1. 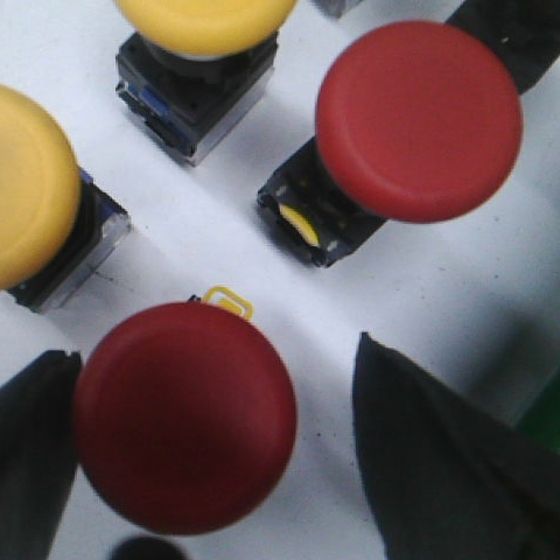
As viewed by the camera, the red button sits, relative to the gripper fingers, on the right.
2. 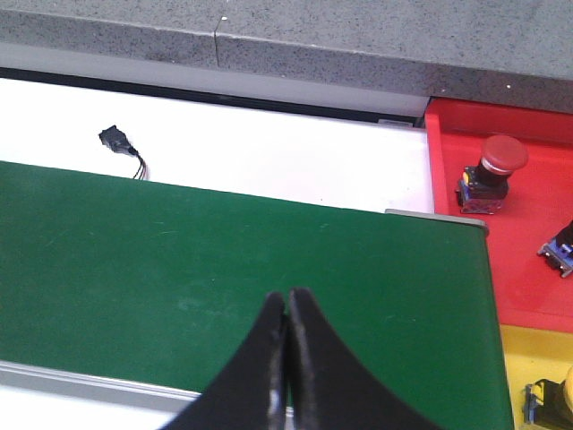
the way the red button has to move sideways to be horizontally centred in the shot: left.
